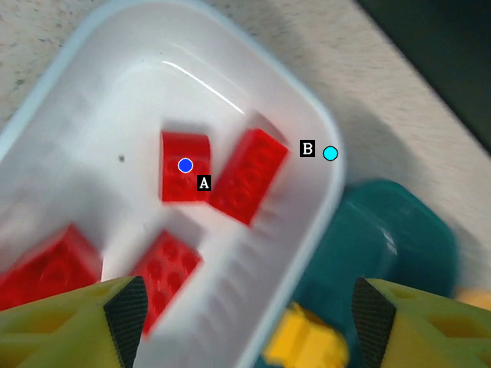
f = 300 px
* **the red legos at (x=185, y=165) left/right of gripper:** left
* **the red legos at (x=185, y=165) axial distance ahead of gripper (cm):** 11
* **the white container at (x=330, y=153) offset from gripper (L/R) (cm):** 5 to the right
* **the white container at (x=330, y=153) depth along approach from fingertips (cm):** 11
